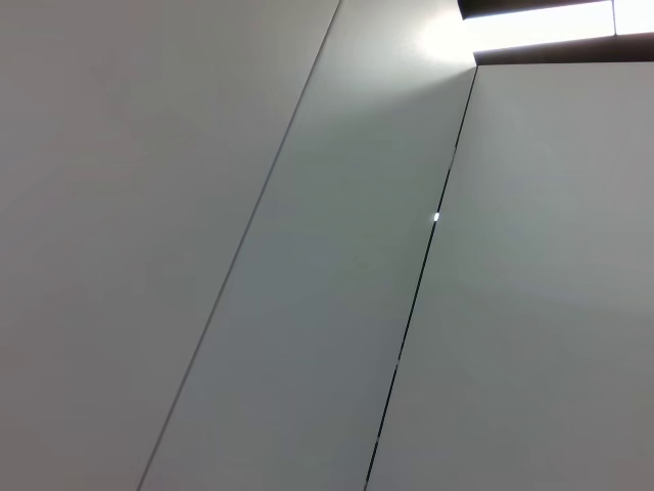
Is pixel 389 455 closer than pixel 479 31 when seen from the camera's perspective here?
Yes

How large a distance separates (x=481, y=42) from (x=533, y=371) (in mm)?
2124

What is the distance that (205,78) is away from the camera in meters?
0.508

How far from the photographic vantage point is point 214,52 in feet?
1.682

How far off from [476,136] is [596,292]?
1.034 feet

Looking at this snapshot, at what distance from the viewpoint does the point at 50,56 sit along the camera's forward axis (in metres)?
0.394

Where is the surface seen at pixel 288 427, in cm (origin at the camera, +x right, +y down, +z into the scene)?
(-3.3, 19.0, 66.3)

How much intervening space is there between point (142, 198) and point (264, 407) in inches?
10.28

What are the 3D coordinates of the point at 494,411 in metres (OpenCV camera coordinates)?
(0.224, 0.211, 0.807)

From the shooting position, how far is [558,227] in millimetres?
878

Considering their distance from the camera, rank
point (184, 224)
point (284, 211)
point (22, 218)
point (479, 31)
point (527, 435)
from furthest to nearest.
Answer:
point (479, 31) → point (527, 435) → point (284, 211) → point (184, 224) → point (22, 218)

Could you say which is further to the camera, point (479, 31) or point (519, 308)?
point (479, 31)

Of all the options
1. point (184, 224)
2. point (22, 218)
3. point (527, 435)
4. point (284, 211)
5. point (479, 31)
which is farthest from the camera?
point (479, 31)

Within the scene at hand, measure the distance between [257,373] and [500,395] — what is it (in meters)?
0.366

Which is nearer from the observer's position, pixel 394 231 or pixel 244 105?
pixel 244 105

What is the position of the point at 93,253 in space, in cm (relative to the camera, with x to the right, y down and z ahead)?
(-15.7, 0.3, 43.4)

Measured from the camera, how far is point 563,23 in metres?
2.427

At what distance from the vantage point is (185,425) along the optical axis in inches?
20.70

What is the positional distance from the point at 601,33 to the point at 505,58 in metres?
0.377

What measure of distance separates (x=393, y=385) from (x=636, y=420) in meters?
0.300

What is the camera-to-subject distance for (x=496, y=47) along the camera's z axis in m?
2.641

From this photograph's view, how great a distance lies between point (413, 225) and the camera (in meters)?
0.897

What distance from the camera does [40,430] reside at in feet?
1.344
